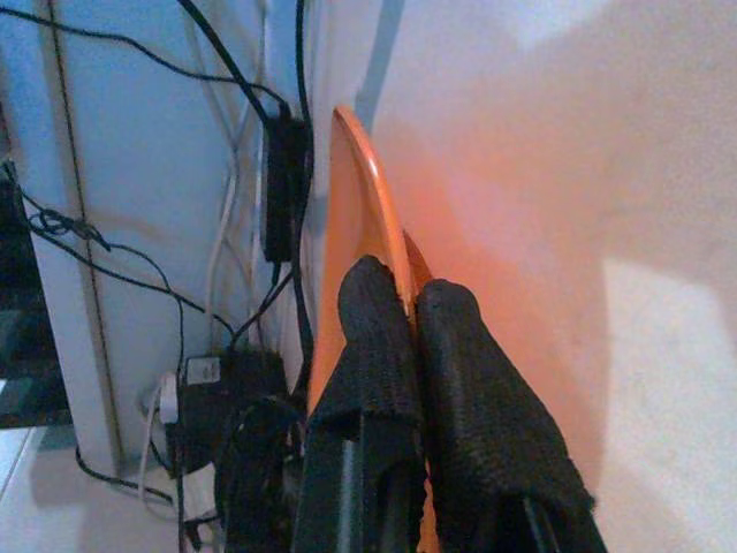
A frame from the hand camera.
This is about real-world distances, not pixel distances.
[INFO] spatial distance pixel 715,516 to pixel 218,404: 47.5 centimetres
[INFO] pixel 19,198 ↔ pixel 651,260 distance: 48.0 centimetres
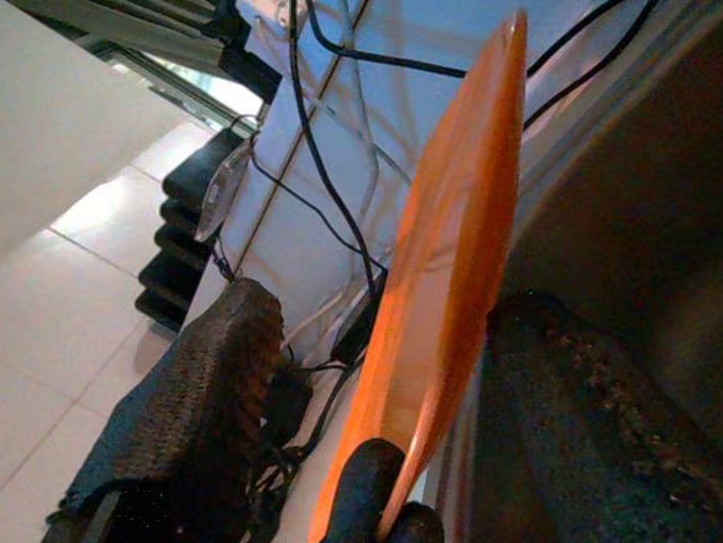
[INFO] spatial distance pixel 227,45 to pixel 555,137: 37.2 centimetres
[INFO] pixel 363,291 ↔ pixel 659,94 distance: 39.6 centimetres
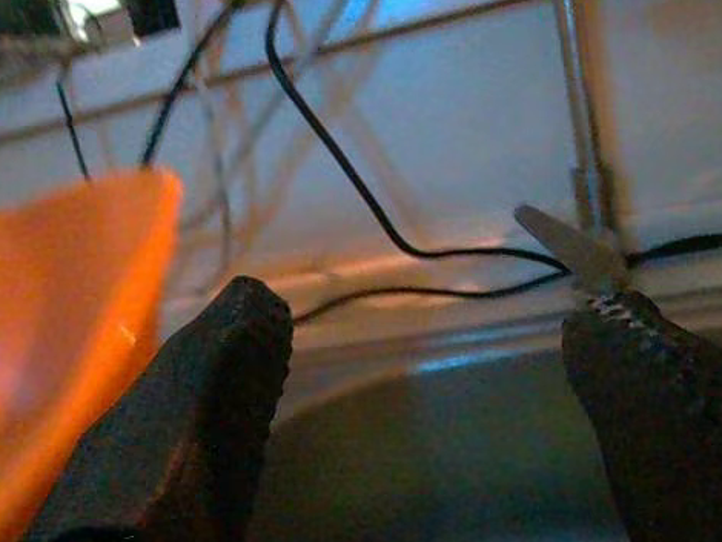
[INFO] spatial distance pixel 563,111 to pixel 501,275: 12.3 centimetres
[INFO] pixel 641,269 ↔ pixel 389,177 distance: 19.0 centimetres
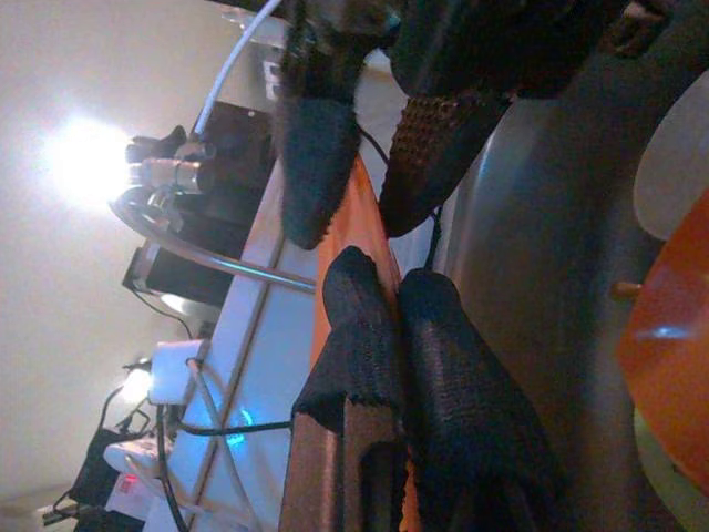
[INFO] spatial distance pixel 702,118 to pixel 544,31: 38.4 centimetres
[INFO] pixel 492,246 ↔ pixel 232,437 distance: 35.5 centimetres
